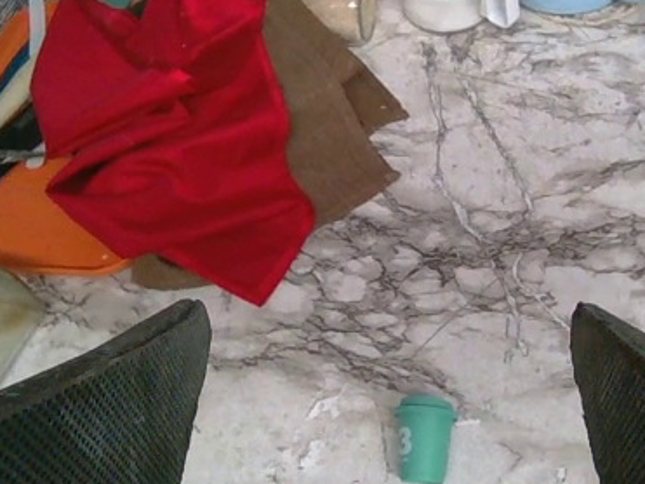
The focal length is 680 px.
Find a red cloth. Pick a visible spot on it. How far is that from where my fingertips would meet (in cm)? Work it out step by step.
Where the fingertips would meet: at (365, 316), depth ≈ 15.0 cm
Red cloth: at (164, 101), depth ≈ 49.2 cm
Forward = object depth − fingertip depth = 49.2 − 15.0 = 34.2 cm
Right of the fingertips ≈ -16.0 cm
Down from the fingertips ≈ -11.4 cm
Straight-line distance = √(forward² + right² + down²) = √(34.2² + (-16.0)² + (-11.4)²) = 39.4 cm
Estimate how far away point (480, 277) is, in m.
0.45
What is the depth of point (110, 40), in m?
0.57
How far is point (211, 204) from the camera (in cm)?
46.9
